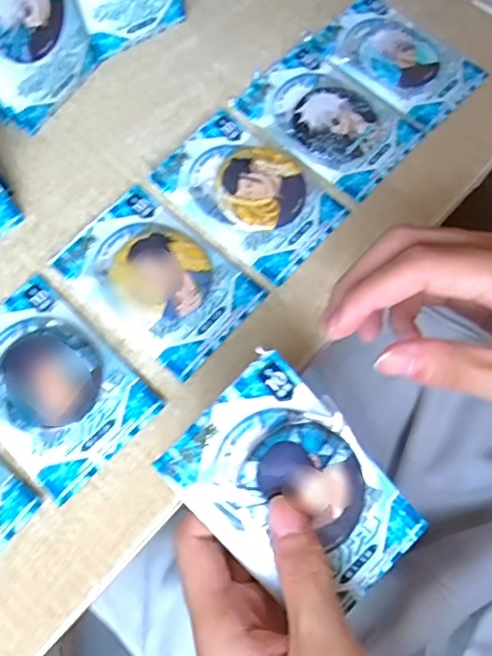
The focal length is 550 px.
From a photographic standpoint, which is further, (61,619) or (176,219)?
(176,219)

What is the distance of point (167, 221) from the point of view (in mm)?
319

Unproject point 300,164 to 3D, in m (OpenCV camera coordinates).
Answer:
(0.033, -0.100, 0.335)

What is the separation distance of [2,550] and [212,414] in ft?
0.410

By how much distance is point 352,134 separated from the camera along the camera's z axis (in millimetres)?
340

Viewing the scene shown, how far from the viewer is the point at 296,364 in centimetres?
30.4

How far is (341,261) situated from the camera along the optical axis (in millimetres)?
324

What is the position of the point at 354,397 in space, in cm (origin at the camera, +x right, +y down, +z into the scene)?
(7.9, 5.1, 40.2)

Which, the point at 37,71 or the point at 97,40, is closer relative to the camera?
the point at 37,71

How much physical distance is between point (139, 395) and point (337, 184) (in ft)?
0.567

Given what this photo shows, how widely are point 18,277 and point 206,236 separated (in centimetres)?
10.8

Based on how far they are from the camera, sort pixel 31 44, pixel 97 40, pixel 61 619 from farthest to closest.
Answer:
pixel 97 40 → pixel 31 44 → pixel 61 619

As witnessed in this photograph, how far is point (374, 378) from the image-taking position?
399 mm

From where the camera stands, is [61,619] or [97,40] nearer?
[61,619]

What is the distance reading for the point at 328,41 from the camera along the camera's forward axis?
0.368 meters

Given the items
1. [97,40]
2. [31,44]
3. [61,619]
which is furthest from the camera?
[97,40]

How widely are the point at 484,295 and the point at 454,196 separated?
0.159 meters

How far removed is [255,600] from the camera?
0.220 meters

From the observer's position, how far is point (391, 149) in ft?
1.122

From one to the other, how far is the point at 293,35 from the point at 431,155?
126 mm

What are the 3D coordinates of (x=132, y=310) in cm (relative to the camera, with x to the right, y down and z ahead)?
(-6.1, -1.0, 29.5)

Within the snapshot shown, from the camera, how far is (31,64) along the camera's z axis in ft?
1.002

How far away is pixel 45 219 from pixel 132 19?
143 millimetres
